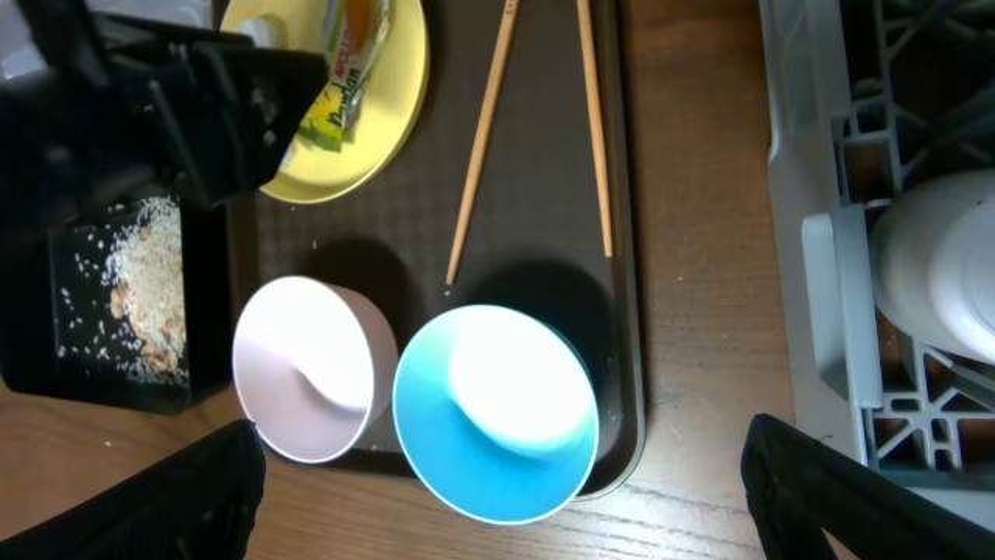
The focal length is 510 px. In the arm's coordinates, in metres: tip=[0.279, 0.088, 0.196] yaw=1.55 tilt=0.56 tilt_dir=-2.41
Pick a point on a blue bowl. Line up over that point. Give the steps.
Blue bowl: pixel (506, 483)
Where the gripper would land: (636, 334)
Offset right in the picture: about -0.071 m
Offset up in the picture: about -0.091 m
Picture right, in the arm's axes = (cos(yaw), sin(yaw)) = (cos(1.55), sin(1.55)) = (0.021, 1.000)
Picture up, in the arm's axes = (-sin(yaw), cos(yaw)) = (-1.000, 0.021)
Move = offset right * picture right + offset up * picture up = -0.071 * (0.021, 1.000) + (-0.091) * (-1.000, 0.021) = (0.090, -0.073) m
New position = tip + move = (0.279, 0.088) + (0.090, -0.073) = (0.369, 0.015) m
Distance to move = sqrt(0.090^2 + (-0.073)^2) = 0.116 m
Already lined up (within 0.02 m)? 0.116 >= 0.02, so no
